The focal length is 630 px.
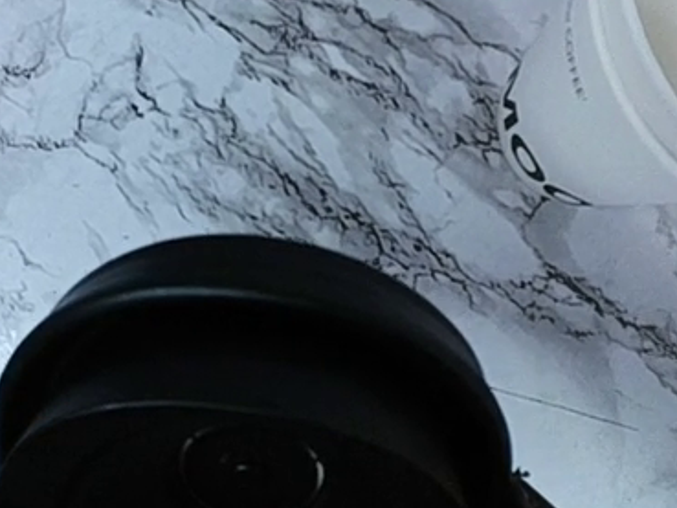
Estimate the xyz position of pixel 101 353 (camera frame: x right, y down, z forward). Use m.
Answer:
(-0.029, 0.013, 0.075)

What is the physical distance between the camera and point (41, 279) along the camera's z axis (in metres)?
0.22

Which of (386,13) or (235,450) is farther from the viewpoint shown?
(386,13)

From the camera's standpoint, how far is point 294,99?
0.23 m

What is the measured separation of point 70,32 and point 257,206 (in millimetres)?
105

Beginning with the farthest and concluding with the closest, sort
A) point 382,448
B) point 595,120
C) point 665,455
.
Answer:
point 665,455 → point 595,120 → point 382,448

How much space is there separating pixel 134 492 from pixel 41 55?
8.25 inches

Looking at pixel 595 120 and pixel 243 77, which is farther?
pixel 243 77

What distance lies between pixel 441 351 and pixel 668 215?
0.21 meters

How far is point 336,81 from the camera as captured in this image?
23.6 centimetres

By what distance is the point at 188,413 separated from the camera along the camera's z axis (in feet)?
0.22

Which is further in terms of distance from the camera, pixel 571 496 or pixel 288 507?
pixel 571 496

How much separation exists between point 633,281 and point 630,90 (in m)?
0.14

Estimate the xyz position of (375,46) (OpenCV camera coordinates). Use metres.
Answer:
(0.016, -0.080, 0.238)

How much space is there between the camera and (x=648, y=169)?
0.14 metres

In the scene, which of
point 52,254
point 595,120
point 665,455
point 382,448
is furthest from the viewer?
point 665,455

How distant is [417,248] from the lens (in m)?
0.24

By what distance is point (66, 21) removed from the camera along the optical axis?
0.23 meters

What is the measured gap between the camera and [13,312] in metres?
0.22

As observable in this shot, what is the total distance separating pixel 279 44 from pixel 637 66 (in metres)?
0.15

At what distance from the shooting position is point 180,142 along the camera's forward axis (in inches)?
9.05

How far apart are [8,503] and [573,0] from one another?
0.17 meters

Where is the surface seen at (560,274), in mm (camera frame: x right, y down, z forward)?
(89, 9, 243)
